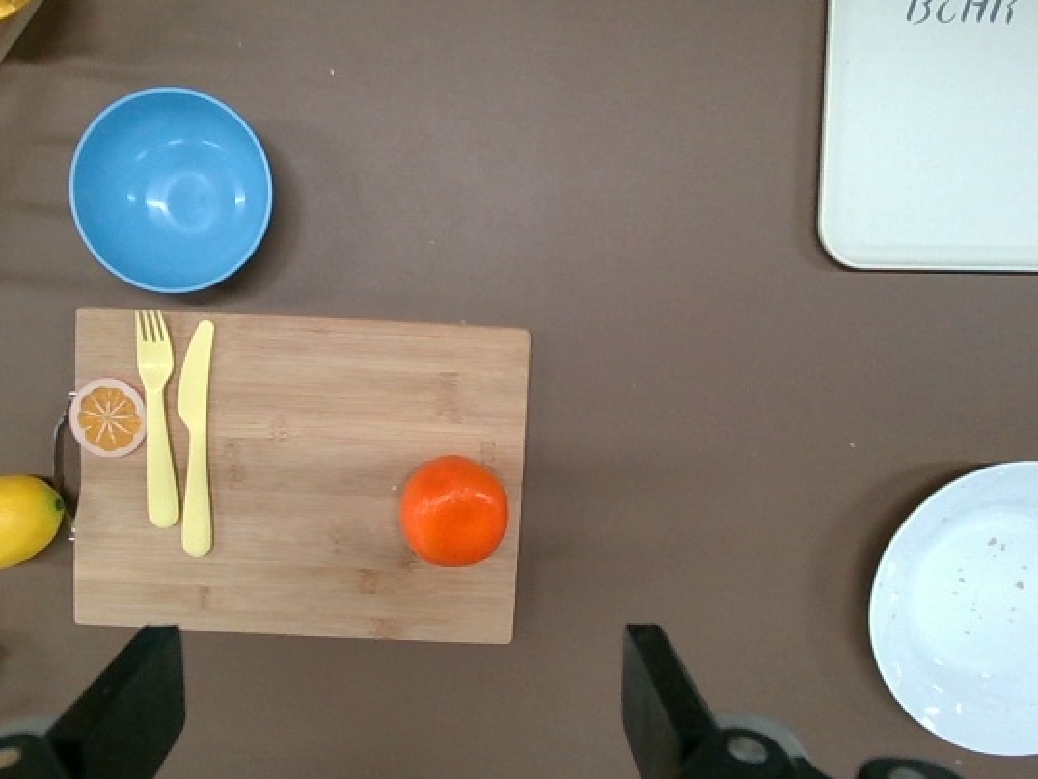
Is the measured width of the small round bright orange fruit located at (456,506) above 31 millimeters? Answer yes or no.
yes
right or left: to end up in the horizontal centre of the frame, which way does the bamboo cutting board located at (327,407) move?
right
